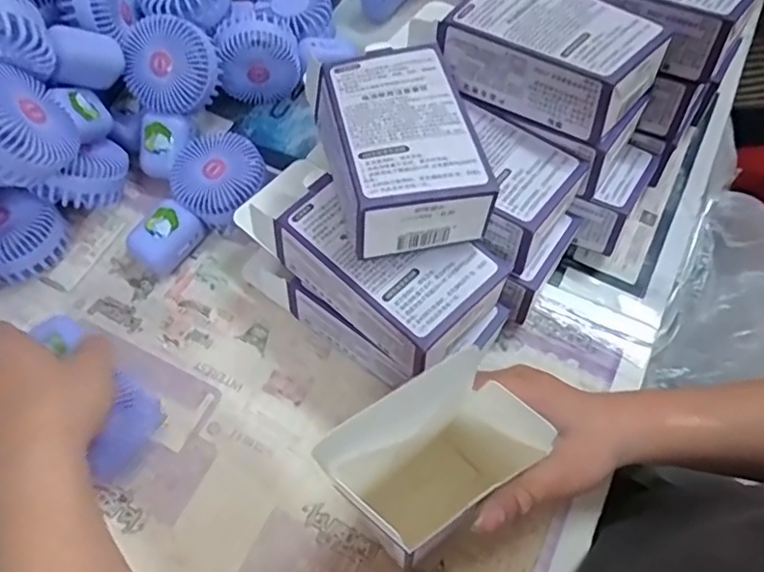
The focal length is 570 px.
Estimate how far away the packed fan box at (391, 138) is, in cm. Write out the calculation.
Edges: (376, 50), (435, 246)
True span ~ 12.8 cm
Apparent span = sqrt((435 - 376)**2 + (246 - 50)**2) = 205 px
Depth = focal length * true span / apparent span = 570 * 12.8 / 205 = 35.6 cm
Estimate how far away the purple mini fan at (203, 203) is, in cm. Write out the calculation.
Edges: (247, 138), (139, 261)
True span ~ 12.9 cm
Apparent span = sqrt((247 - 139)**2 + (261 - 138)**2) = 164 px
Depth = focal length * true span / apparent span = 570 * 12.9 / 164 = 44.8 cm
